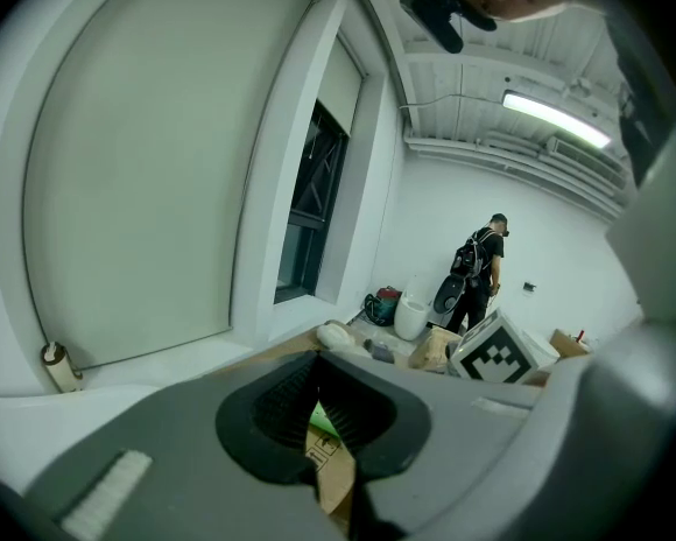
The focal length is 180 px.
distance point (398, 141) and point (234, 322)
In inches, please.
98.0 inches
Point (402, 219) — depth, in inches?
102.4 inches
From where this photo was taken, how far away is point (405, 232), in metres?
2.609 metres
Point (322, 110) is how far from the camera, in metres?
0.947 metres
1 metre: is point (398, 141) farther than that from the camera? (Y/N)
Y
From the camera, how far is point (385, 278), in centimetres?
280.2 centimetres
